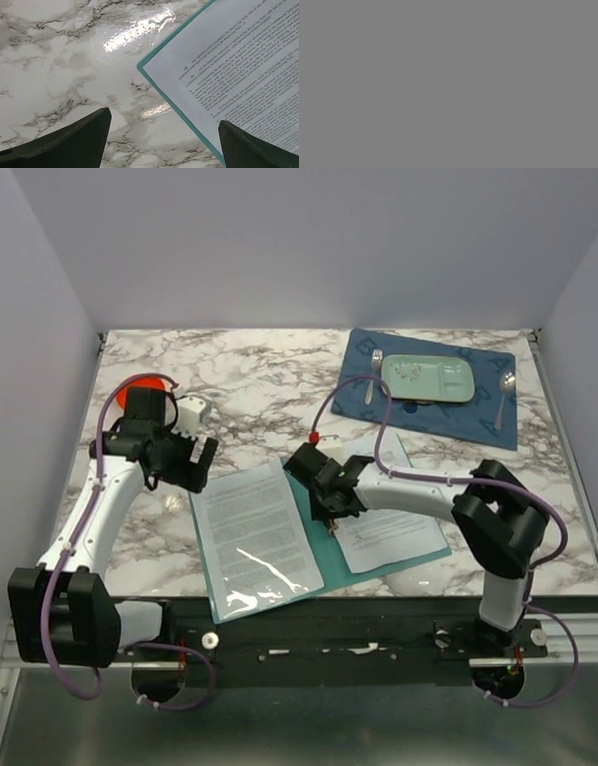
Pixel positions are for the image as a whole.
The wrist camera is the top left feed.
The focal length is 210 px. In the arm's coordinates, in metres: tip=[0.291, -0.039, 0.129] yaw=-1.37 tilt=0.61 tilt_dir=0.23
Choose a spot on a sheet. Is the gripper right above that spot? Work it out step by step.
Sheet: at (258, 59)
Going straight down, the gripper lands at: (166, 89)
Offset right in the picture ≈ 0.110 m
Offset up in the picture ≈ 0.038 m
Picture right, in the arm's axes = (cos(yaw), sin(yaw)) = (cos(-1.37), sin(-1.37)) = (0.199, -0.980)
Picture up, in the arm's axes = (-sin(yaw), cos(yaw)) = (0.980, 0.199)
Move = offset right * picture right + offset up * picture up = 0.110 * (0.199, -0.980) + 0.038 * (0.980, 0.199) = (0.059, -0.100) m
Target = tip + move = (0.291, -0.039) + (0.059, -0.100) = (0.350, -0.139) m
Length of the move = sqrt(0.059^2 + (-0.100)^2) = 0.116 m
Lined up (within 0.02 m)? 0.116 >= 0.02, so no
